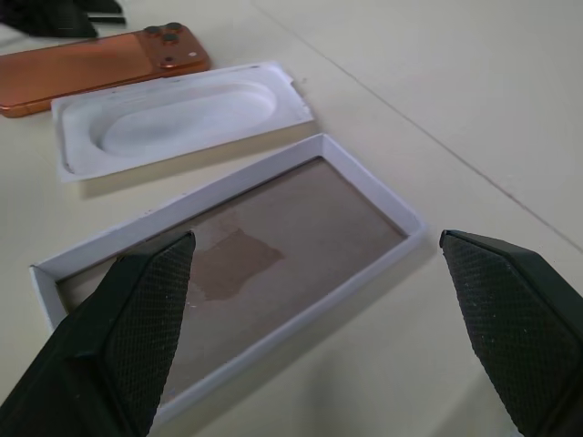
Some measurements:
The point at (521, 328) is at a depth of 68 mm.
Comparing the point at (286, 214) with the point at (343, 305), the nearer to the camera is the point at (343, 305).
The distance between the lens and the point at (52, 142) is 258 mm.
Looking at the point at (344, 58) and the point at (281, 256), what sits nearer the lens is the point at (281, 256).
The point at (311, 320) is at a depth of 180 mm.
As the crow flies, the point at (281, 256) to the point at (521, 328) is 145 mm.
